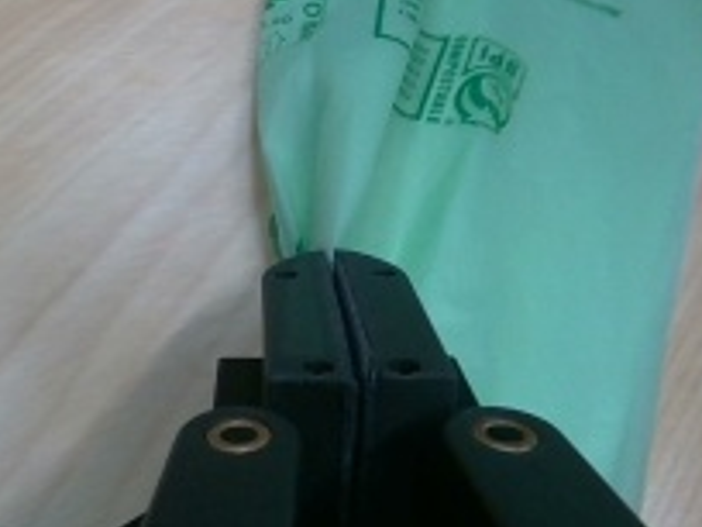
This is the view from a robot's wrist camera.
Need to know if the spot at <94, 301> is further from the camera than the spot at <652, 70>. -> No
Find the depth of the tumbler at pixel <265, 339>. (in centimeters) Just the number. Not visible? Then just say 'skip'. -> skip
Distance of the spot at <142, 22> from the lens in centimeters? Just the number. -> 13.5
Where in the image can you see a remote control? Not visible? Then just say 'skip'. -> skip
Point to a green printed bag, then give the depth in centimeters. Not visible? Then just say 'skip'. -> <493, 170>, 12.4 cm
